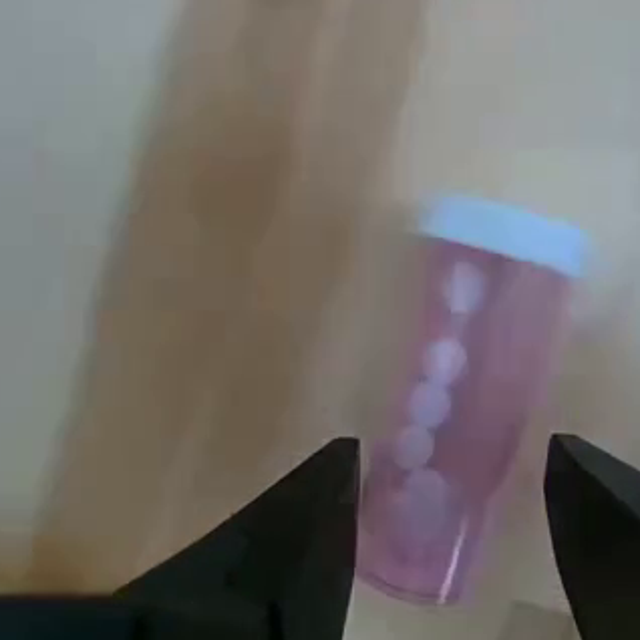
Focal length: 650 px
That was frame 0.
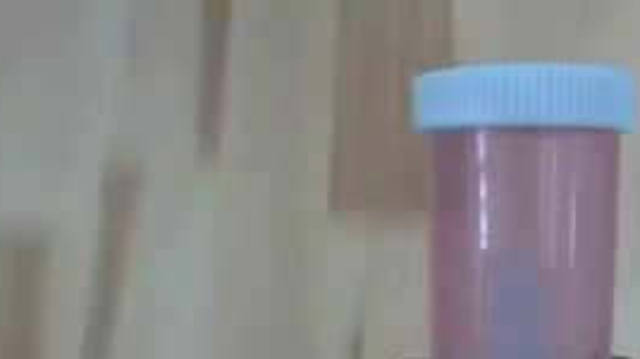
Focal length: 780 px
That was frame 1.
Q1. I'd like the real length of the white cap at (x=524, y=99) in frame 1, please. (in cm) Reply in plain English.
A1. The true length of the white cap at (x=524, y=99) in frame 1, not its pixel size, is 2.6 cm.

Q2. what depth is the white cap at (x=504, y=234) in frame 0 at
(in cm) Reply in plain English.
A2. The camera sees the white cap at (x=504, y=234) in frame 0 at a depth of 11.6 cm.

